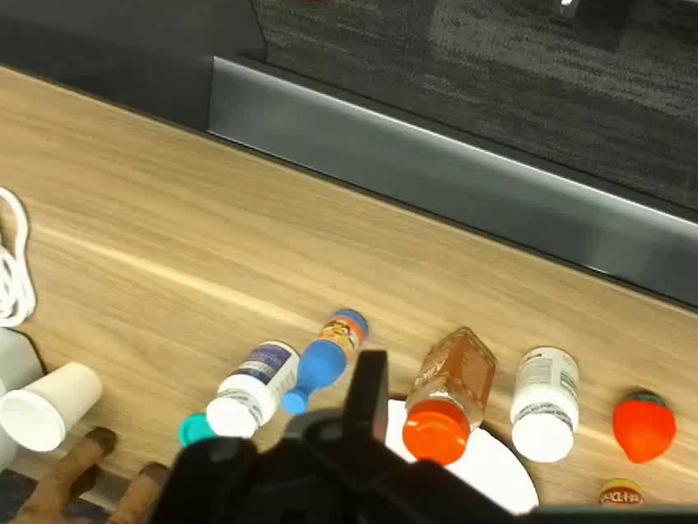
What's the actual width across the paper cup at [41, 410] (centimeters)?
5.5 cm.

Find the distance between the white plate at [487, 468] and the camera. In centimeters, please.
52.2 cm.

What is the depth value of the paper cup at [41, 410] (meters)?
0.540 m.

